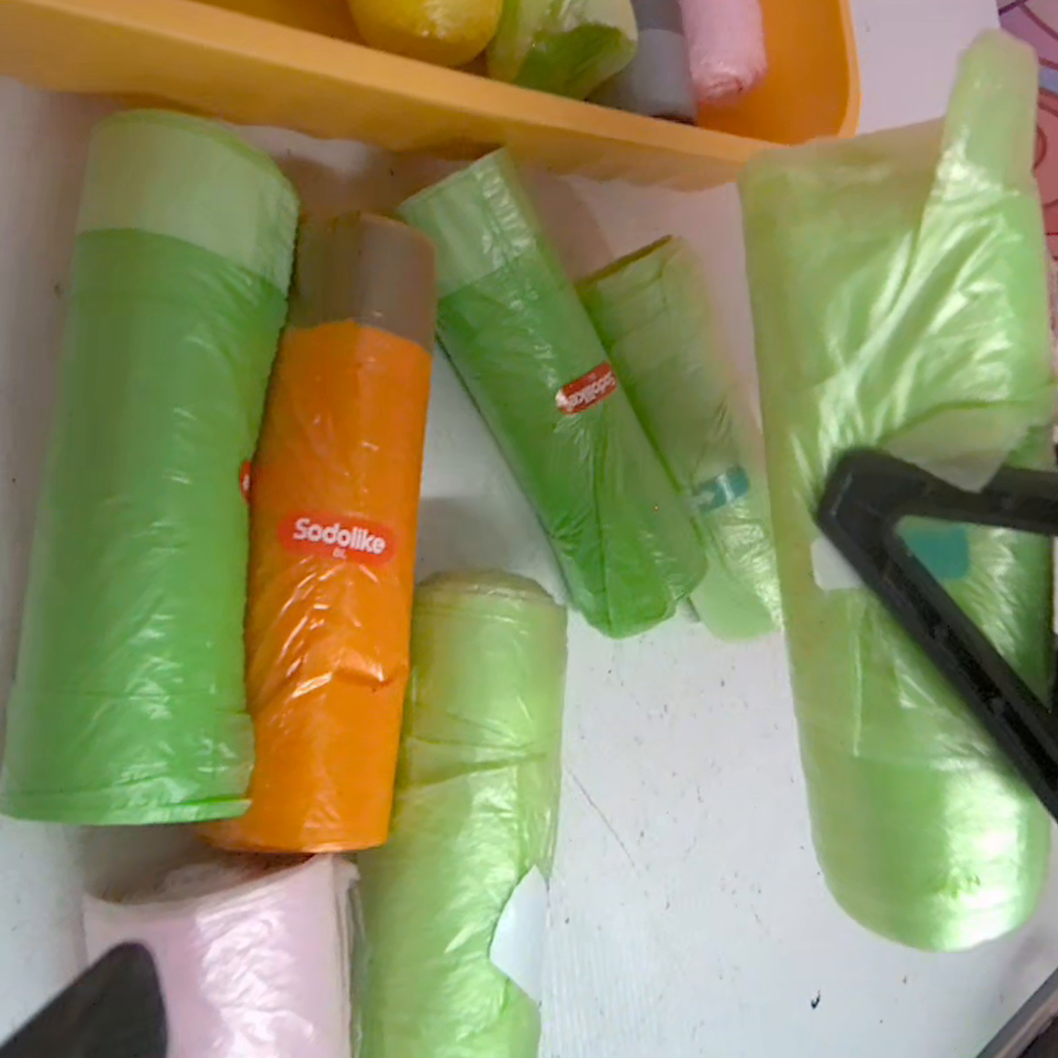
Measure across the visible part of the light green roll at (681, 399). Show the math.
Actual size: about 13.4 cm
Edge pixels: (630, 255), (765, 634)
Size in pixels = sqrt((765 - 630)^2 + (634 - 255)^2) = 402 px
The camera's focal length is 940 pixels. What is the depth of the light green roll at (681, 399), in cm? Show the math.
Depth = focal length * actual size / size in pixels = 940 * 13.4 / 402 = 31.3 cm
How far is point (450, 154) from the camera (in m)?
0.287
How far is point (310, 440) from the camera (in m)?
0.225
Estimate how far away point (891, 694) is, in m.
0.190
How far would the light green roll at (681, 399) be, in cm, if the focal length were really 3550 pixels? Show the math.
Depth = focal length * actual size / size in pixels = 3550 * 13.4 / 402 = 118.3 cm
